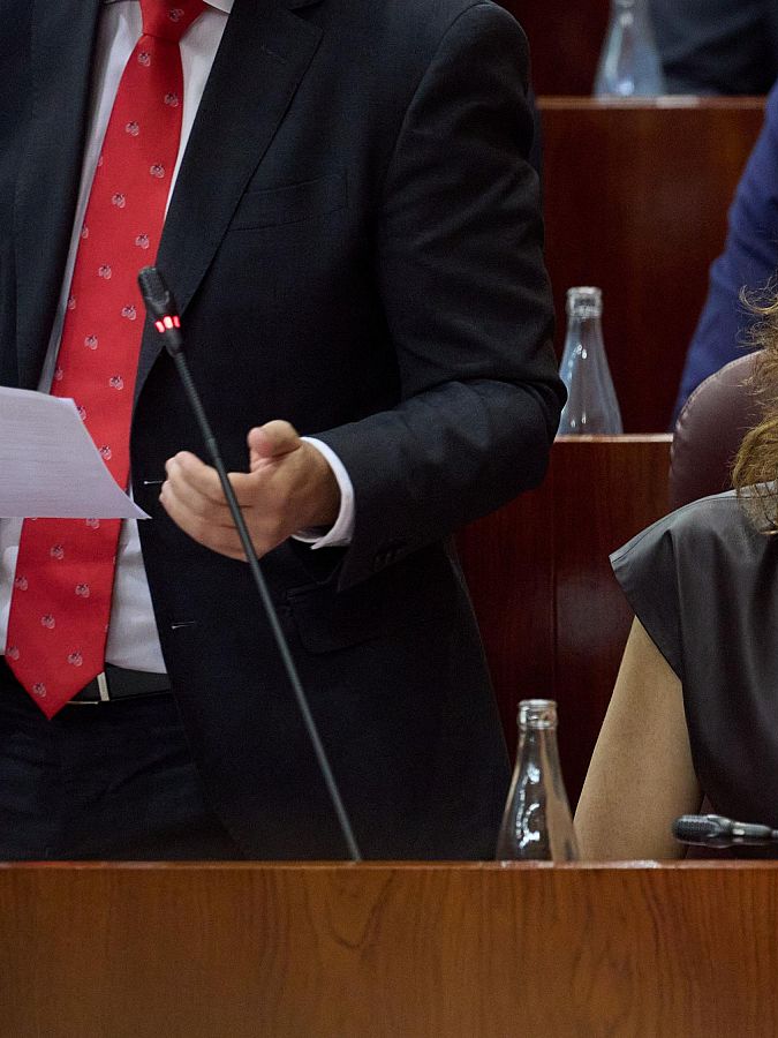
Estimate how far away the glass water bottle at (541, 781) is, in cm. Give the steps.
Opposite edges: (540, 698), (537, 862)
Physical size ≈ 13.2 cm
Apparent size = sqrt((540 - 537)^2 + (862 - 698)^2) = 164 px
Focal length ≈ 9750 px
Distance = focal length * physical size / apparent size = 9750 * 13.2 / 164 = 784.8 cm
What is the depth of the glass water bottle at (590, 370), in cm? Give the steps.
Opposite edges: (589, 286), (589, 436)
Physical size ≈ 14.1 cm
Apparent size = 436 - 286 = 150 px
Distance = focal length * physical size / apparent size = 9750 * 14.1 / 150 = 916.5 cm
